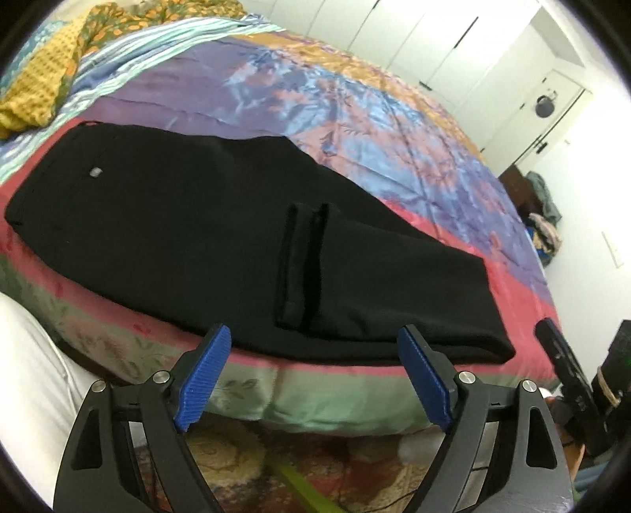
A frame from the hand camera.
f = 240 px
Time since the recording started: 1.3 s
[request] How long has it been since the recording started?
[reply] 1.3 s
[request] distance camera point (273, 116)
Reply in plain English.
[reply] 35.7 cm.
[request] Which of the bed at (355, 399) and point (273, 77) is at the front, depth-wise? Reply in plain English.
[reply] The closer one is the bed at (355, 399).
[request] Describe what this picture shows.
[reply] A gripper with two blue-padded fingers is in front of a partly folded black garment or cloth on a bed with a multicoloured patterned cover, with white cabinets and a white door behind.
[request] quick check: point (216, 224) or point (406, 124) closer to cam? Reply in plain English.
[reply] That would be point (216, 224).
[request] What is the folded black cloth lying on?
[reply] A bed with a colourful cover
